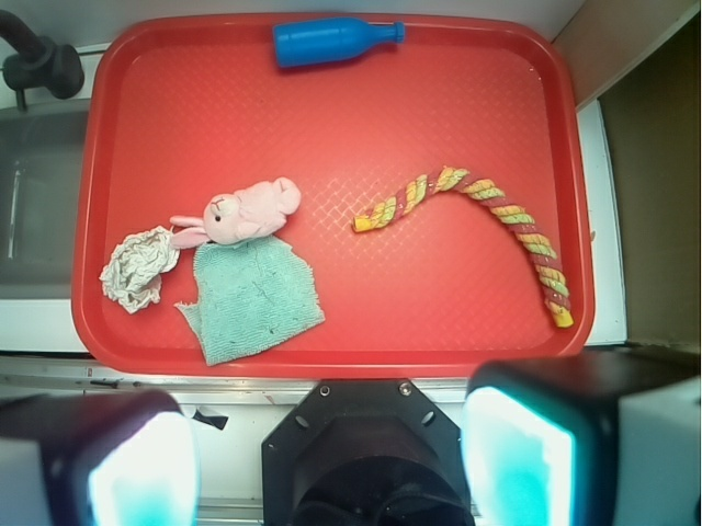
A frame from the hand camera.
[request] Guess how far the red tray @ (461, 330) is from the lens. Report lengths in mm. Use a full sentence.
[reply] The depth of the red tray @ (461, 330) is 283 mm.
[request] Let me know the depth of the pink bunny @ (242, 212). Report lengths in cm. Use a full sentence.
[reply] The camera sees the pink bunny @ (242, 212) at a depth of 25.9 cm.
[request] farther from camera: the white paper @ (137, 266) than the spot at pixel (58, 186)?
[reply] No
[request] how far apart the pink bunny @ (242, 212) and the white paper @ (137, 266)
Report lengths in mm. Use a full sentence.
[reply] The vector from the pink bunny @ (242, 212) to the white paper @ (137, 266) has a length of 85 mm.
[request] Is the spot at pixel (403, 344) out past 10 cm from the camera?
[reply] Yes
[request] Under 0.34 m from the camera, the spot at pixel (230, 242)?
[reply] Yes
